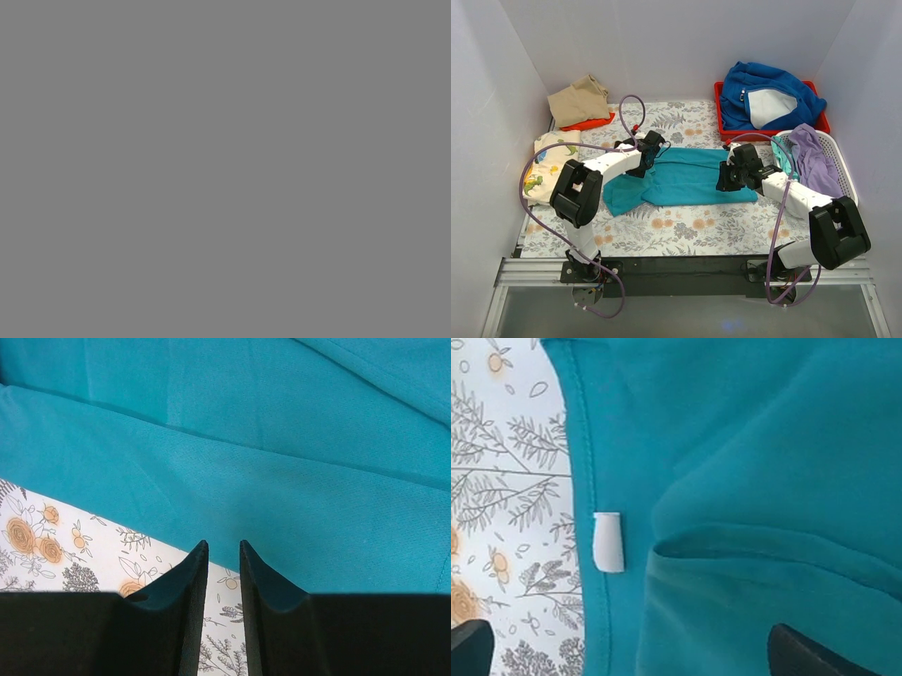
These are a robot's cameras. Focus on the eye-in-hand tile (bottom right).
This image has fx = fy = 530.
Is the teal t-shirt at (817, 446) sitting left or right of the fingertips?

right

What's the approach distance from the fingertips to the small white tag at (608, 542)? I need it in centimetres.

7.0 centimetres

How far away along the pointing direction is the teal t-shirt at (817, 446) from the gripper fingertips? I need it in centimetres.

5.1 centimetres

